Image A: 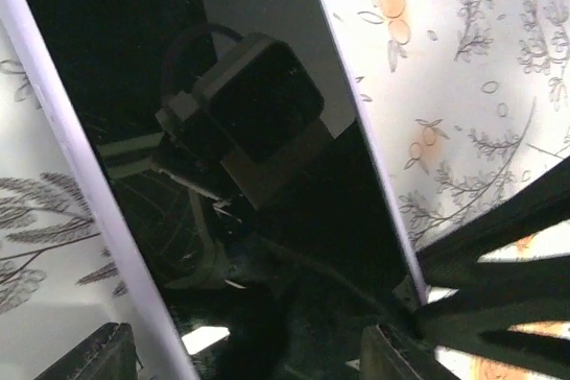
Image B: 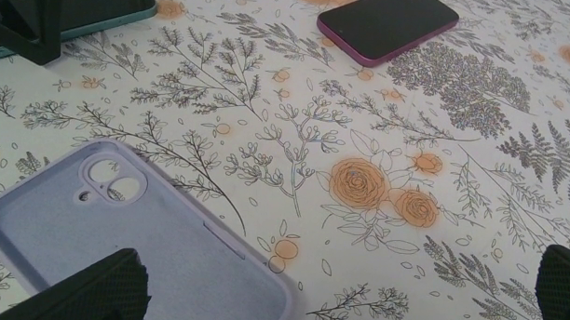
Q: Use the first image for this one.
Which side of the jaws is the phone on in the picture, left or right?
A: left
